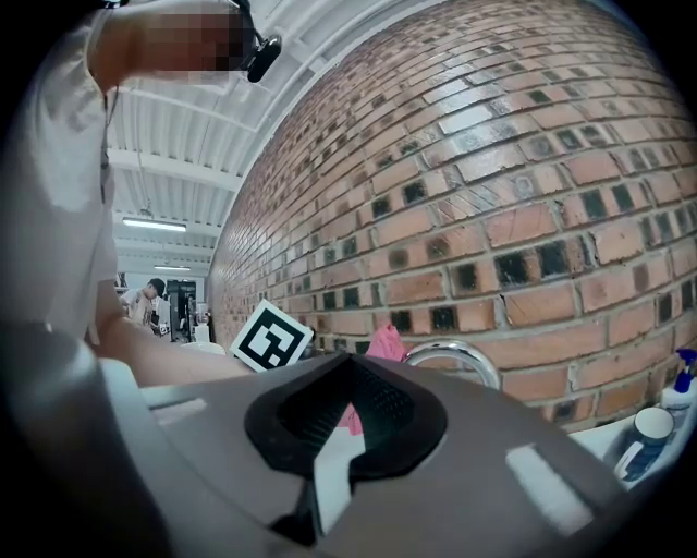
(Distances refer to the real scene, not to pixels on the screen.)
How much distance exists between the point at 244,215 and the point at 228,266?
70.1cm

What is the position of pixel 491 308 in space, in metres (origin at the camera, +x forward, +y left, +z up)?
(0.198, -0.211, -0.048)

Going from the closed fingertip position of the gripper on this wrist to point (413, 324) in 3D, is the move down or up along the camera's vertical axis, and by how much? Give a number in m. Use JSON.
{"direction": "down", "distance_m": 0.033}

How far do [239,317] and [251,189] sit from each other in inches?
40.84

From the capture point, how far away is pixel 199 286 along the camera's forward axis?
352.2cm

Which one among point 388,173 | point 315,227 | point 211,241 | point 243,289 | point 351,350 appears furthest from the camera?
point 211,241

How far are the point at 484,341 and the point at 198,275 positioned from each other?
5.360 m

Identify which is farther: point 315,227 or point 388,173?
point 315,227

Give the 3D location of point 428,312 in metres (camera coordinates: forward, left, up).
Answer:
(0.263, -0.135, -0.061)

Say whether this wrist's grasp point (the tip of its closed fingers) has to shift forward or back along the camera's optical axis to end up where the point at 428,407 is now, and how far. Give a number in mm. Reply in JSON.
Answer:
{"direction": "back", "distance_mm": 56}

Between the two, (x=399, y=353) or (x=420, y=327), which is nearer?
(x=399, y=353)

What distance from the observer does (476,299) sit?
214 mm

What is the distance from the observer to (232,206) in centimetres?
174.3

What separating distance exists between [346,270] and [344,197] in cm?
19.5

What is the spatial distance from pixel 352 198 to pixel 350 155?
0.492 ft

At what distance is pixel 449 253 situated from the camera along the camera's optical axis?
24.5cm

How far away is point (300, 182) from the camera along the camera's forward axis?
1.892 ft

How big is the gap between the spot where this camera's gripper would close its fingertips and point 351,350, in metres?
0.291

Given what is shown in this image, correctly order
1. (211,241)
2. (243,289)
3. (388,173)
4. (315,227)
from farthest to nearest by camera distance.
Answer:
(211,241) → (243,289) → (315,227) → (388,173)

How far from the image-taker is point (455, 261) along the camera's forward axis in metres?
0.238

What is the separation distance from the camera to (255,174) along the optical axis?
1.113 m

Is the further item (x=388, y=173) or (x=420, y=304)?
(x=388, y=173)

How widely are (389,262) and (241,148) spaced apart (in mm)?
2226

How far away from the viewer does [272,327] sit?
150 millimetres

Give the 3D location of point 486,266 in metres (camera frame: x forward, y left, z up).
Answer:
(0.206, -0.206, 0.015)

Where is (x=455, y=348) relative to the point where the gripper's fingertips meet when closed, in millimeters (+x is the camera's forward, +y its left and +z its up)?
(55, -129, -30)

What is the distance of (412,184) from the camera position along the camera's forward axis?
0.289 metres
